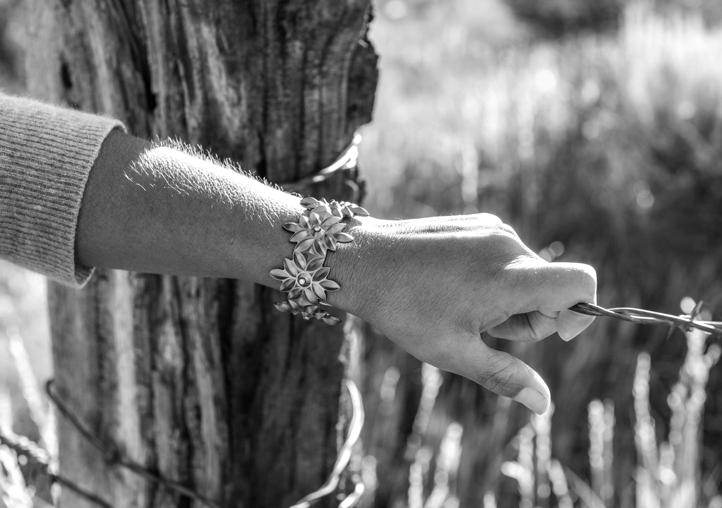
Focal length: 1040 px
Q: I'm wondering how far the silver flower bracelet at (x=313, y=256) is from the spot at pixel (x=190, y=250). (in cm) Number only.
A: 6.8
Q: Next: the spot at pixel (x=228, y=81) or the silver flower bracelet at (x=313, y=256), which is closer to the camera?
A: silver flower bracelet at (x=313, y=256)
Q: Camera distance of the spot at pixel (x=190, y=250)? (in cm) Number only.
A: 56.6
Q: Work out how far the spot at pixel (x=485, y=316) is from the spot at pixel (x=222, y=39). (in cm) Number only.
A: 24.8
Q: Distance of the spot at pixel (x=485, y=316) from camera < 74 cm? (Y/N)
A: Y
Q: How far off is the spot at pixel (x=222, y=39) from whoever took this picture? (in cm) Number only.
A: 64.5
